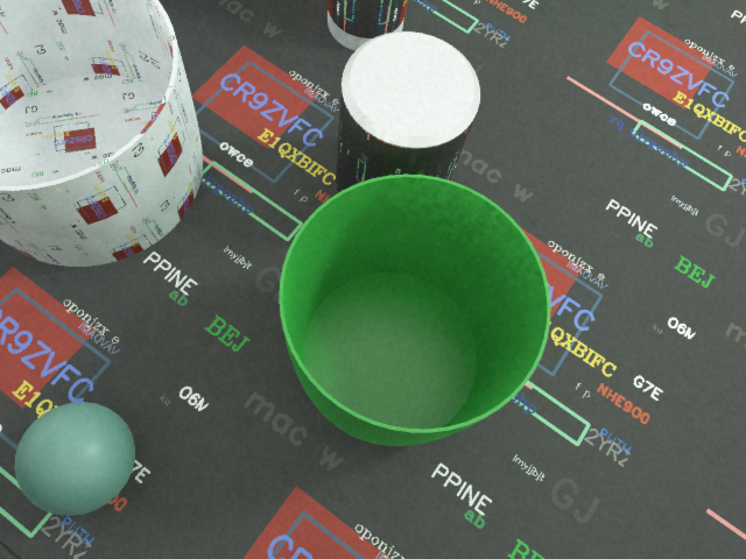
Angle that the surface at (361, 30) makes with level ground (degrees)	90
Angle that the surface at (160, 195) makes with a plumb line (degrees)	2
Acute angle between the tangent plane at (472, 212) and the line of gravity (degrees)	1
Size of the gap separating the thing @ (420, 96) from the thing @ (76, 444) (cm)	18
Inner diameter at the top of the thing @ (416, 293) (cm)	12
